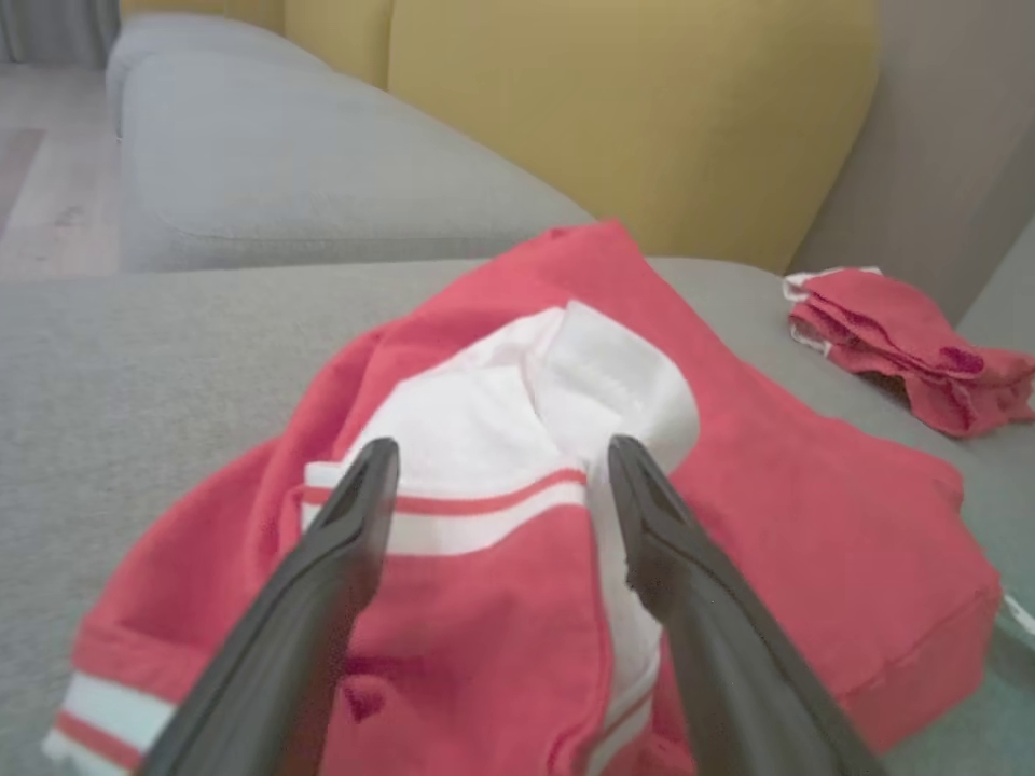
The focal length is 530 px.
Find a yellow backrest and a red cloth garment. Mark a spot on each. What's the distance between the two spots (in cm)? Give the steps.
Yellow backrest: at (679, 106), depth ≈ 65.3 cm
Red cloth garment: at (861, 316), depth ≈ 36.1 cm
Difference across the image ≈ 31.9 cm
Depth difference = 65.3 - 36.1 = 29.2 cm
Straight-line distance = √(difference across the image² + depth difference²) = √(31.9² + 29.2²) = 43.2 cm
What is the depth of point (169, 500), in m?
0.165
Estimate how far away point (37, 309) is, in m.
0.241
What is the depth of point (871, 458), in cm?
24.4
